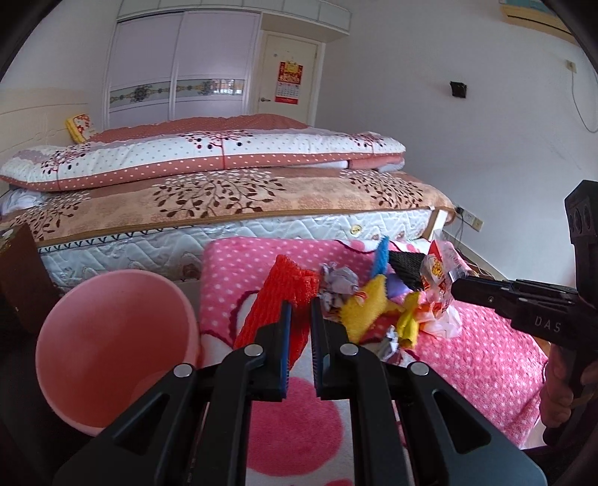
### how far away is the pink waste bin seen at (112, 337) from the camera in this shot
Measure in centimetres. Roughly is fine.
24 centimetres.

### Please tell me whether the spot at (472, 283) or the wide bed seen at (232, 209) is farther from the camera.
The wide bed seen at (232, 209).

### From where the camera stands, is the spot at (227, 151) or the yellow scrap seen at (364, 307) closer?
The yellow scrap seen at (364, 307).

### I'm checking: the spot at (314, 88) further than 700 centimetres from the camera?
No.

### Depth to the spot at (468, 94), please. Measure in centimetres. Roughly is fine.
115 centimetres.

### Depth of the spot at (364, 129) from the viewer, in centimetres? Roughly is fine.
241 centimetres.

